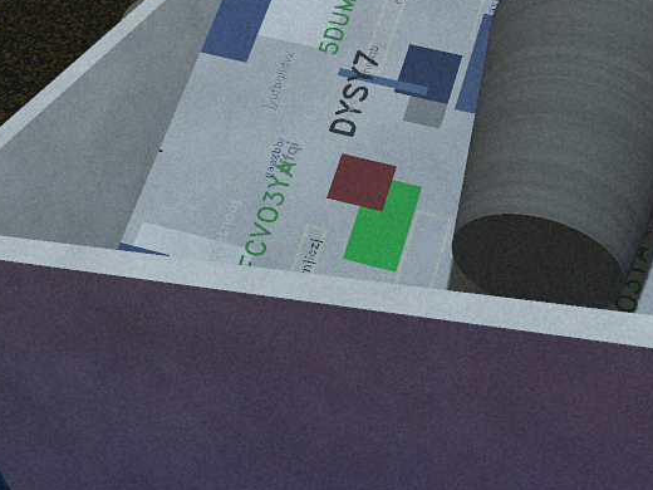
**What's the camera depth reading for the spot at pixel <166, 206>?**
About 50.5 cm.

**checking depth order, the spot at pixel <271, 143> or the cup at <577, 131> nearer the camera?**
The cup at <577, 131>.

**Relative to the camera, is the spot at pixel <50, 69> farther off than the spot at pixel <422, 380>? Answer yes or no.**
Yes.

